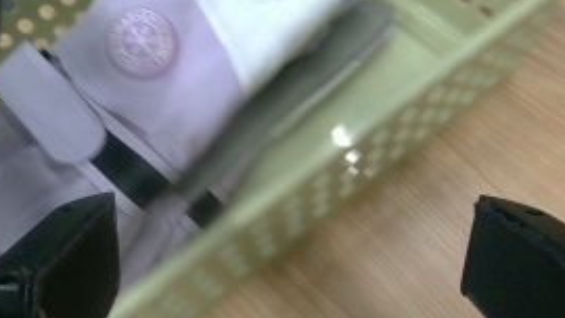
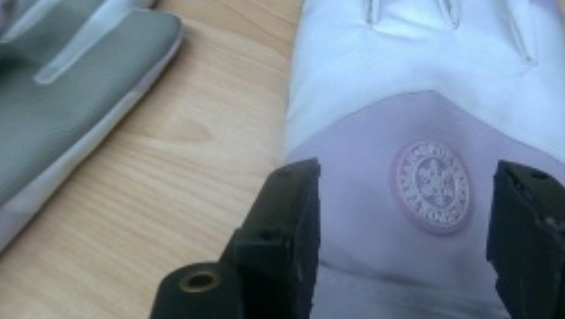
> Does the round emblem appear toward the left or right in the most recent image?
Right.
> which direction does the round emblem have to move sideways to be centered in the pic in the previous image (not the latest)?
Right.
